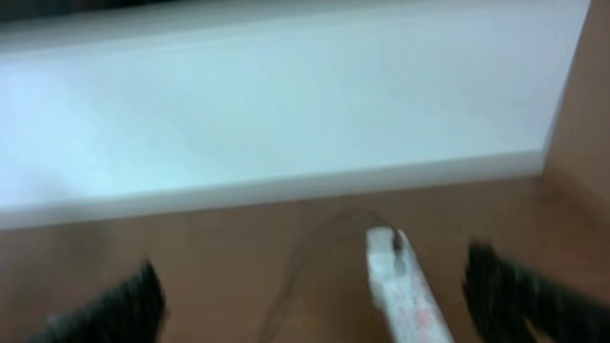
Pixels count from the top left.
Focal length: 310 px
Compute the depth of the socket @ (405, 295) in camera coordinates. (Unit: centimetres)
approx. 43.2 centimetres
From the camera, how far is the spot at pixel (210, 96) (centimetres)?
approx. 60.0 centimetres
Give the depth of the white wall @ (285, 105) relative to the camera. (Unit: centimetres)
approx. 61.8 centimetres
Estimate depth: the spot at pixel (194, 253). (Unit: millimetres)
approx. 571 millimetres
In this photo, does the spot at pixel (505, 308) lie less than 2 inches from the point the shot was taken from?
no
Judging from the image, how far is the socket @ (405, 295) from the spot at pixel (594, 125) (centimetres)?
approx. 48.4 centimetres
